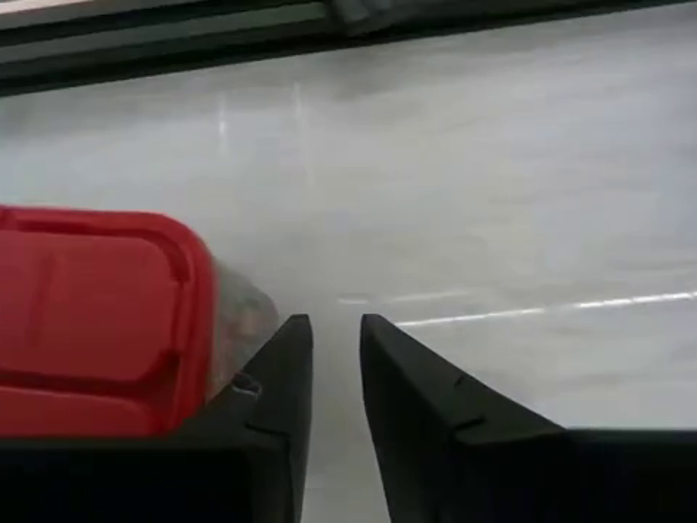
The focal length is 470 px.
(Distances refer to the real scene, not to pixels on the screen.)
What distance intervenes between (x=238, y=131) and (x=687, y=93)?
155 mm

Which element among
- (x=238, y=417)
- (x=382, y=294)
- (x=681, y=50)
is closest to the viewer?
(x=238, y=417)

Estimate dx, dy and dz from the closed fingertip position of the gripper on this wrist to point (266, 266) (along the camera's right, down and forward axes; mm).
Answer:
(-27, -17, 45)

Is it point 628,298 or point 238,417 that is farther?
point 628,298

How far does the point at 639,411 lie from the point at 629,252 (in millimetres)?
49

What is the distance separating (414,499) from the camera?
0.077 m

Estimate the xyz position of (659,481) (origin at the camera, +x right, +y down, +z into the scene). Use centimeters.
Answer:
(2.4, 1.7, 3.9)

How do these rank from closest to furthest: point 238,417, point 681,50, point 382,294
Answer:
1. point 238,417
2. point 382,294
3. point 681,50

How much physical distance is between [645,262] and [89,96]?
0.200 metres

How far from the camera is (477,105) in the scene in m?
0.170

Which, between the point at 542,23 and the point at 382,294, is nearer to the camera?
the point at 382,294

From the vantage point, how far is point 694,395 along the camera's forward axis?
15.1 centimetres

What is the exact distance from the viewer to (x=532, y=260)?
0.519ft

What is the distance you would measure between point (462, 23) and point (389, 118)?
0.146 ft

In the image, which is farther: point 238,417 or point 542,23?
point 542,23

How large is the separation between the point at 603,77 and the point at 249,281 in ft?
0.465

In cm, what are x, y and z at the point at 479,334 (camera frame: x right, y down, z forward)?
(4.1, 2.3, 15.2)

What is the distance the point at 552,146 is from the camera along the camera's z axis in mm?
167

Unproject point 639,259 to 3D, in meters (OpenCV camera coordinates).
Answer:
(0.092, -0.001, 0.160)

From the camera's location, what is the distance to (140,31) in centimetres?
16.0

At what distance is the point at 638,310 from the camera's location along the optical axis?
0.156 m

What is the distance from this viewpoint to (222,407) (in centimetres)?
6.3

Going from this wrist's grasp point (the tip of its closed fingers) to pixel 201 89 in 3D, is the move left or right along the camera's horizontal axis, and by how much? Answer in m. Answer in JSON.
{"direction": "left", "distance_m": 0.053}

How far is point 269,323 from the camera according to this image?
5.93 inches

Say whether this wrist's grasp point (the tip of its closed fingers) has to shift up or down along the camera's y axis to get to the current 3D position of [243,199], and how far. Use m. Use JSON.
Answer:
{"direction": "up", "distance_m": 0.039}

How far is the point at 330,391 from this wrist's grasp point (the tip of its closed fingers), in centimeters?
4.4

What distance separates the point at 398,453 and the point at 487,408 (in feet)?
0.076
